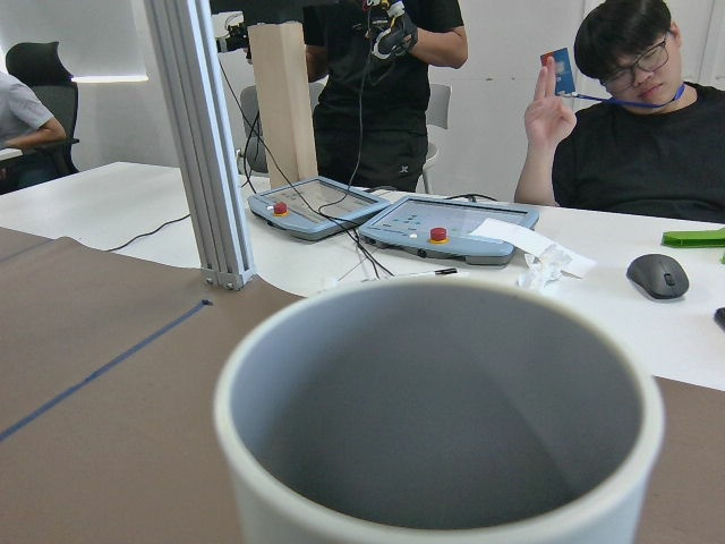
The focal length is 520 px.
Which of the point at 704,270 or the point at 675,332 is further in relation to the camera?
the point at 704,270

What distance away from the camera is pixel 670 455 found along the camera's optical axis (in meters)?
0.376

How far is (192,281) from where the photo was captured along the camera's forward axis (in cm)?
67.5

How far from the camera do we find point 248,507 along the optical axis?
86mm

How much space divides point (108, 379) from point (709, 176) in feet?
3.859

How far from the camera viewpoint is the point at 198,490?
0.374 m

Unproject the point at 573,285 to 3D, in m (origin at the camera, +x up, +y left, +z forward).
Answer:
(-0.023, -0.325, 0.811)

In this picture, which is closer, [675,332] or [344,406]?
[344,406]

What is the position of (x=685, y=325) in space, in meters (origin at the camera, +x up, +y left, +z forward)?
(-0.074, -0.429, 0.696)

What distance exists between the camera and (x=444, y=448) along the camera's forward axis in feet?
0.492

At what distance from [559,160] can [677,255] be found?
1.461 ft

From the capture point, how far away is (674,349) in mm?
649

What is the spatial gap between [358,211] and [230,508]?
2.557 feet

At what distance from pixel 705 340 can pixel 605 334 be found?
2.211 feet

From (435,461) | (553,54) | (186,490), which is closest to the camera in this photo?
(435,461)

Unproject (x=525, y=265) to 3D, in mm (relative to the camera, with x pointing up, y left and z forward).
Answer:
(7, -269, 874)

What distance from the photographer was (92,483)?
38.6 cm

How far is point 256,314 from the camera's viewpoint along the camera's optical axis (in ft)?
1.946

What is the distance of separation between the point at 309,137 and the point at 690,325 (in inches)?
37.42

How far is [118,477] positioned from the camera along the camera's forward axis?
39.0 centimetres

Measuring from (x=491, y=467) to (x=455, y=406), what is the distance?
0.019m

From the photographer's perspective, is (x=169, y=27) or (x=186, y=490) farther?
(x=169, y=27)

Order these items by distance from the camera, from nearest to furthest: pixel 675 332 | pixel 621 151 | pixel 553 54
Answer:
pixel 675 332, pixel 553 54, pixel 621 151
